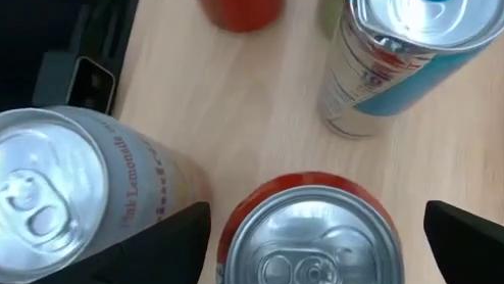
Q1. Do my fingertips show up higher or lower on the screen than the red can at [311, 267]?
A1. higher

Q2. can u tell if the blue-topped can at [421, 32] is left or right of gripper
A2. right

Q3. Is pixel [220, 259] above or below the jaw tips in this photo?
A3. below

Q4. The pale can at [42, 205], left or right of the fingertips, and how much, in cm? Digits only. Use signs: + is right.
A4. -8.4

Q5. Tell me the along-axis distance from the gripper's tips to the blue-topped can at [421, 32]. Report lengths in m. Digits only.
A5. 0.013

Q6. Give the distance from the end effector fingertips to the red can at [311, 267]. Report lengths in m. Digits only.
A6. 0.018

